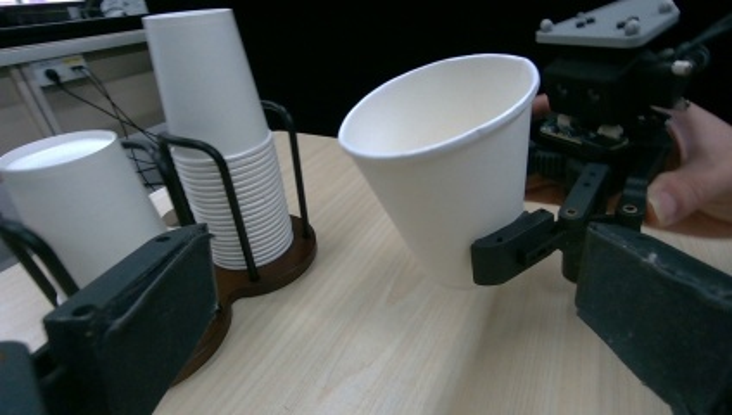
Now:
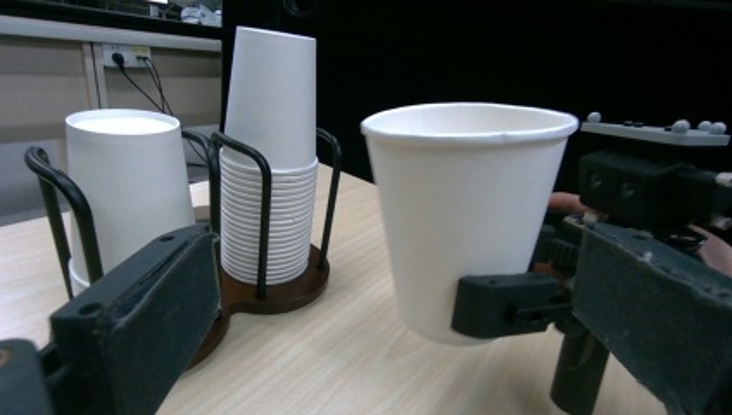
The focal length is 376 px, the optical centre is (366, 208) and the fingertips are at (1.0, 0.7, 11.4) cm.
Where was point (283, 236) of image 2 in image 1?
[259, 216]
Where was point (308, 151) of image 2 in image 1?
[258, 127]
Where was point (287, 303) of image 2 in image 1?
[282, 278]
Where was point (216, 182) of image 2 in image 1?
[175, 184]
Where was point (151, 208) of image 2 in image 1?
[117, 227]
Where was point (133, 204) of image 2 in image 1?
[96, 229]
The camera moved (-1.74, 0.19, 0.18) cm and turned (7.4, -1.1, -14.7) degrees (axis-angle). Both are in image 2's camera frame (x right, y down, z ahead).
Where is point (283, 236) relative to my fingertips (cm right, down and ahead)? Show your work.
In image 1: (259, 216)
Lens distortion: small
Corrected for the turn = (259, 216) rotated by (-7.4, 1.1, 14.7) degrees = (261, 238)
Shift in x = 261 - 283 = -22 px
Pixels from centre = 261 - 366 = -105 px
Depth = (focal length * move right - pixels from centre * move ahead) / shift = (376 * (-1.74) - (-105) * 0.18) / (-22) = (-654.24 - (-18.9)) / (-22) = -635.34 / (-22) = 28.9 cm
Right of the camera = (x - centre x) * depth / focal length = (283 - 366) * 28.9 / 376 = -6.4 cm
Down from the camera = (y - centre y) * depth / focal length = (236 - 208) * 28.9 / 376 = 2.2 cm
From the fingertips = (right, down, depth) - fingertips = (-6.4, 2.2, 28.9) - (1.0, 0.7, 11.4) = (-7.4, 1.5, 17.5) cm
Between the fingers? no
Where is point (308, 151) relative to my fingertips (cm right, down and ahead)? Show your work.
In image 1: (258, 127)
Lens distortion: small
Corrected for the turn = (258, 127) rotated by (-7.4, 1.1, 14.7) degrees = (285, 153)
Shift in x = 285 - 308 = -23 px
Pixels from centre = 285 - 366 = -81 px
Depth = (focal length * move right - pixels from centre * move ahead) / shift = (376 * (-1.74) - (-81) * 0.18) / (-23) = (-654.24 - (-14.58)) / (-23) = -639.66 / (-23) = 27.8 cm
Right of the camera = (x - centre x) * depth / focal length = (308 - 366) * 27.8 / 376 = -4.3 cm
Down from the camera = (y - centre y) * depth / focal length = (151 - 208) * 27.8 / 376 = -4.2 cm
From the fingertips = (right, down, depth) - fingertips = (-4.3, -4.2, 27.8) - (1.0, 0.7, 11.4) = (-5.3, -4.9, 16.4) cm
Between the fingers? no
